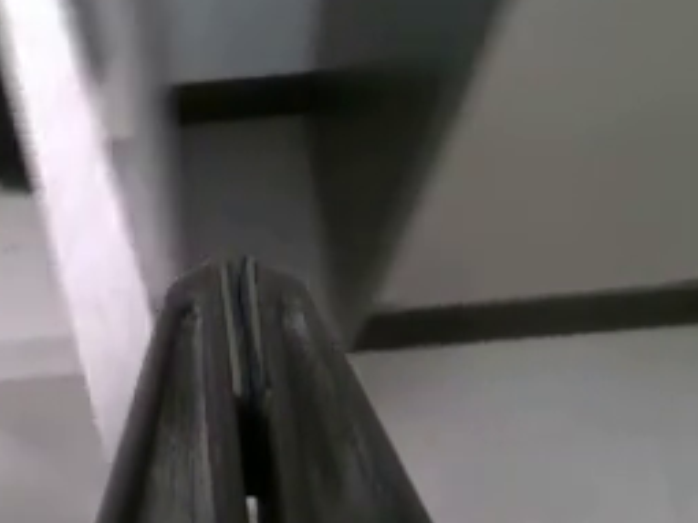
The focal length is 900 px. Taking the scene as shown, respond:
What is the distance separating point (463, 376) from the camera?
1.000 metres

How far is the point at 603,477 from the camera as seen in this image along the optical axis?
0.974 meters

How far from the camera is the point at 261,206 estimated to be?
1.073m

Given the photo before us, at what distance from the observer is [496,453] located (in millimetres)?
963

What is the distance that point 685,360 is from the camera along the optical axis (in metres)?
1.039

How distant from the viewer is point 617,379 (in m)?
1.021

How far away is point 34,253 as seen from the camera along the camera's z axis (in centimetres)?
82.0

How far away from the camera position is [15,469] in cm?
90.8
